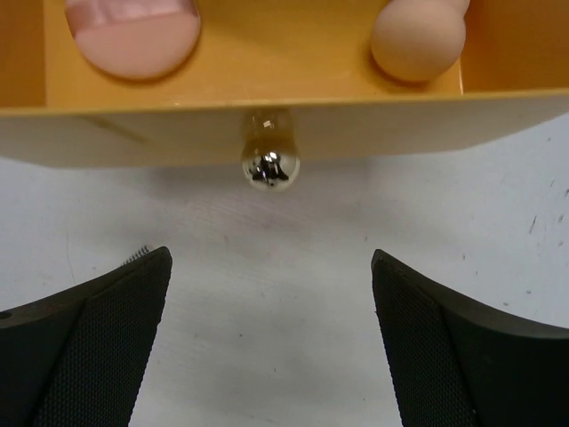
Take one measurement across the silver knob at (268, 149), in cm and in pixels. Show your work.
Actual size ≈ 2.1 cm
Opposite edges: (243, 149), (298, 149)
Size in the image = 298 − 243 = 55 px
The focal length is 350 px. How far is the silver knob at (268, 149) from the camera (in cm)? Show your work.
Depth = focal length × actual size / size in the image = 350 × 2.1 / 55 = 13.4 cm
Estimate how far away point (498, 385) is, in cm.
6.3
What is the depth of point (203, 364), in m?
0.264
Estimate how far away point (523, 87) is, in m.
0.137
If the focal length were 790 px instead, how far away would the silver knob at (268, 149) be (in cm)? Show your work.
Depth = focal length × actual size / size in the image = 790 × 2.1 / 55 = 30.2 cm
